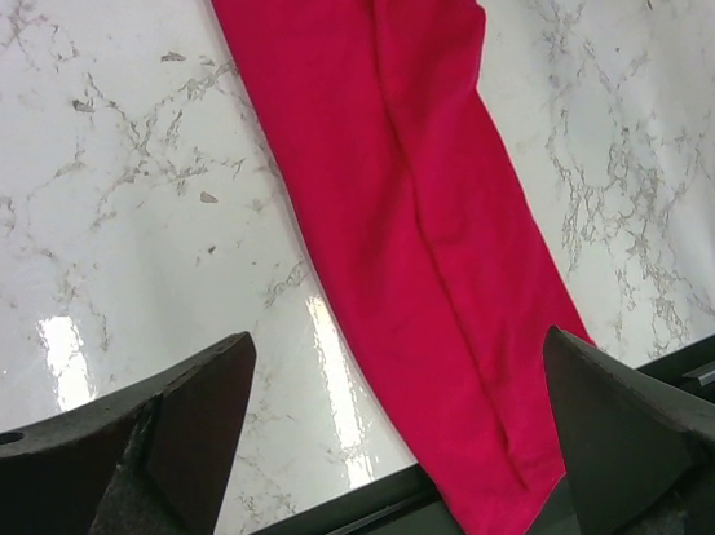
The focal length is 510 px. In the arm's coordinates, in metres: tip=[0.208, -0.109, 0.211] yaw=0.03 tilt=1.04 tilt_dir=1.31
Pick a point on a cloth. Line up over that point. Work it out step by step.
Cloth: at (358, 56)
Going straight down, the gripper lands at: (264, 332)
Error right in the image ~ 0.062 m
Error up in the image ~ 0.201 m
Image right, in the arm's axes = (cos(yaw), sin(yaw)) = (cos(0.03), sin(0.03)) = (1.000, 0.030)
Image up, in the arm's axes = (-sin(yaw), cos(yaw)) = (-0.030, 1.000)
Move = error right * image right + error up * image up = 0.062 * (1.000, 0.030) + 0.201 * (-0.030, 1.000) = (0.056, 0.203) m
Goal = tip + move = (0.208, -0.109) + (0.056, 0.203) = (0.264, 0.094) m
Distance to move = sqrt(0.056**2 + 0.203**2) = 0.211 m
Lined up before the move (within 0.02 m)? 0.211 >= 0.02, so no
